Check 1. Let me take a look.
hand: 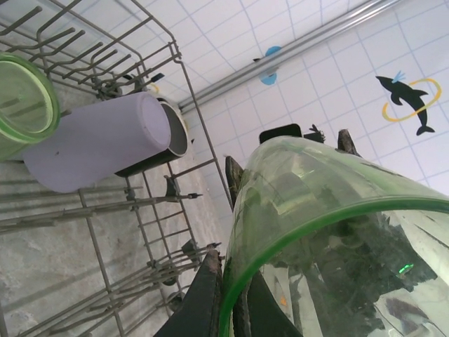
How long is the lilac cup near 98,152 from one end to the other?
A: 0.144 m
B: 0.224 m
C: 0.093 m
A: 0.144 m
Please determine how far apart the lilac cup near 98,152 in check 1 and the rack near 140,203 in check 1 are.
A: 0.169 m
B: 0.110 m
A: 0.169 m
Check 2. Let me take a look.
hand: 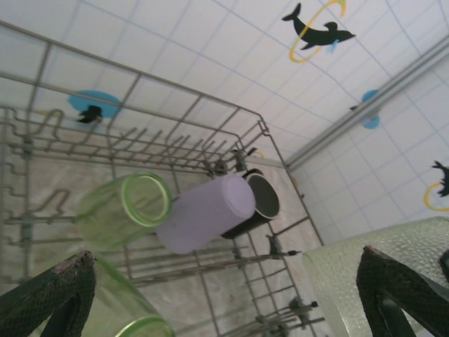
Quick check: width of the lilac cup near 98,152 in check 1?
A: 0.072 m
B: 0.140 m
A: 0.072 m
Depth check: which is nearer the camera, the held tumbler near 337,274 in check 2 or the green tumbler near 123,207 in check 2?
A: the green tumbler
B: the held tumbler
B: the held tumbler
